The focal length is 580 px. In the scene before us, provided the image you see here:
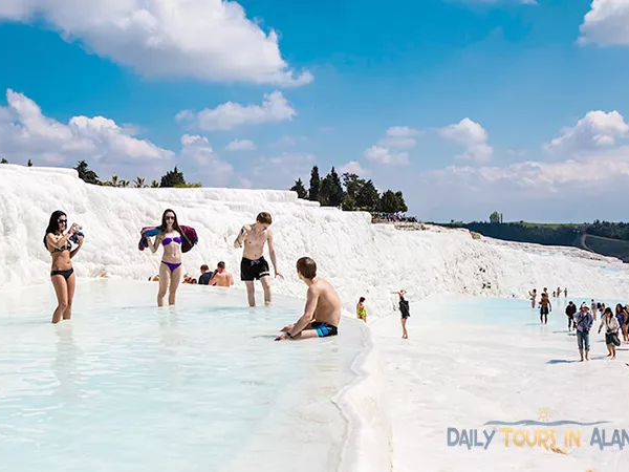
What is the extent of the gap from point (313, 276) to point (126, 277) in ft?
38.5

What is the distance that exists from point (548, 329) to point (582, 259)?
51.4 metres

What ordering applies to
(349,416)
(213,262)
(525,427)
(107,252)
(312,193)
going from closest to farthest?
(349,416), (525,427), (107,252), (213,262), (312,193)

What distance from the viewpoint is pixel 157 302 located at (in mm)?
9541

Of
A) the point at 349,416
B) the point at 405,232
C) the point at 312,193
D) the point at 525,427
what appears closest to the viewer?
the point at 349,416

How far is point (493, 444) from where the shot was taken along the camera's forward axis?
7755 millimetres

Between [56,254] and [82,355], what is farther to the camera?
[56,254]

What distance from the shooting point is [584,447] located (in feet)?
26.3

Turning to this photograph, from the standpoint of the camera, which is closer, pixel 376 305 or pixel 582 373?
pixel 582 373

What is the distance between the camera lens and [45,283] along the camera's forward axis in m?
13.9

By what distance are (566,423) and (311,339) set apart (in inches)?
189

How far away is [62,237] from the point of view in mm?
7163

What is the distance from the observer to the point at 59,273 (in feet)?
24.1

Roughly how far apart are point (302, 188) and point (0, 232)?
60.3m

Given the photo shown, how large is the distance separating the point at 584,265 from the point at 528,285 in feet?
33.4

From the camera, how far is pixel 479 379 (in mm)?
11798

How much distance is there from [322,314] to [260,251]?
2.33m

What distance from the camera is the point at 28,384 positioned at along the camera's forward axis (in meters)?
4.64

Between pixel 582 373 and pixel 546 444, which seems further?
pixel 582 373

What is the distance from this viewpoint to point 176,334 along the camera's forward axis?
22.9 feet

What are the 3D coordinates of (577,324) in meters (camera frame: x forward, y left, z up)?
(14.58, -6.43, -2.17)

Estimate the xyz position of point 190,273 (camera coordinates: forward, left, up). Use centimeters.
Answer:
(1982, 425, -127)

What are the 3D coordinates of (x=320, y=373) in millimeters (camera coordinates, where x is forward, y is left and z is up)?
(5138, -48, -1212)
